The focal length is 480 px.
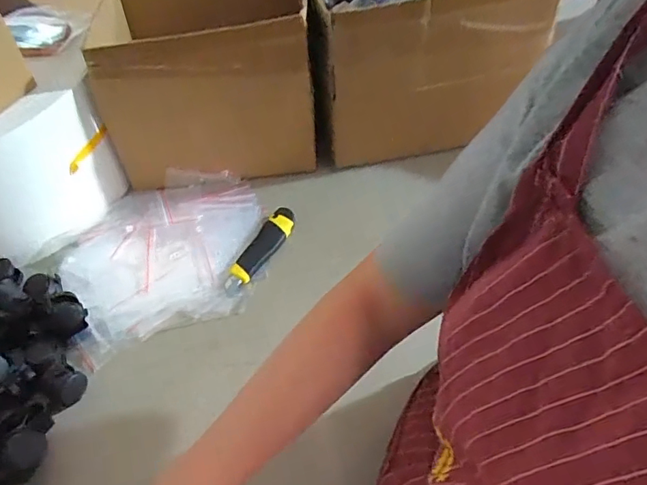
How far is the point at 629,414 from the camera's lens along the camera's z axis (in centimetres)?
19.6

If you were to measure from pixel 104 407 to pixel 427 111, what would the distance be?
59.8 cm

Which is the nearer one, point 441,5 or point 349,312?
point 349,312

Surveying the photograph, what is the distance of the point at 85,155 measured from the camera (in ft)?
2.204

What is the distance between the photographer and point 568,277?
236mm

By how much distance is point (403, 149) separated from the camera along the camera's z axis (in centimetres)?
77.9

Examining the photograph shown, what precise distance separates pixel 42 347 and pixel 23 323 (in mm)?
38

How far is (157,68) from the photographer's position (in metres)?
0.634

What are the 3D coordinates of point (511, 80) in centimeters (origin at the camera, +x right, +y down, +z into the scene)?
(26.3, -23.1, 74.1)

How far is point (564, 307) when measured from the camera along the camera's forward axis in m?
0.234

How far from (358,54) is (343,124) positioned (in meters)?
0.105

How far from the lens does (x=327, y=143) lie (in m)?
0.733

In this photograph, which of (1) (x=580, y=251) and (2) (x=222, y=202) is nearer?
(1) (x=580, y=251)

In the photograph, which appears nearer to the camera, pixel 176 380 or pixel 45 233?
pixel 176 380

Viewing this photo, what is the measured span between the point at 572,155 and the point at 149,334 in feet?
1.666

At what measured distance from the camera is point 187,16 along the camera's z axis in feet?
2.621

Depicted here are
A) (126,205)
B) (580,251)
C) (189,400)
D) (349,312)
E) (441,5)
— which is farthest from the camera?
(126,205)

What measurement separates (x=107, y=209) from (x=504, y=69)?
24.62 inches

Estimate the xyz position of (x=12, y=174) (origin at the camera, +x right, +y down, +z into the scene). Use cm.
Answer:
(-41.7, -9.2, 59.9)

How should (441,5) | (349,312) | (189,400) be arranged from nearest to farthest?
(349,312)
(189,400)
(441,5)

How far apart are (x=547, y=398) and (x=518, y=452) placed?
1.09 inches

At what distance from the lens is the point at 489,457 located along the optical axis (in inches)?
9.33

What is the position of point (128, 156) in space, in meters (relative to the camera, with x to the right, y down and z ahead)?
(-0.304, -0.133, 0.718)
